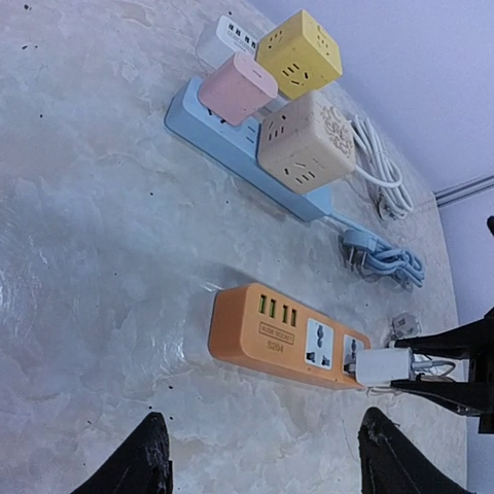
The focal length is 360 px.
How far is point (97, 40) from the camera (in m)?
0.228
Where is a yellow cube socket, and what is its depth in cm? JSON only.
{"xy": [301, 54], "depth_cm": 29.2}
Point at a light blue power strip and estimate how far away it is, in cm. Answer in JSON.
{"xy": [232, 144], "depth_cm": 26.5}
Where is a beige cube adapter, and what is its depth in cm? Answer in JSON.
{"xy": [305, 144], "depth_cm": 24.9}
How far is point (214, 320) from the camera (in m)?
0.235
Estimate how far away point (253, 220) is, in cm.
29.9
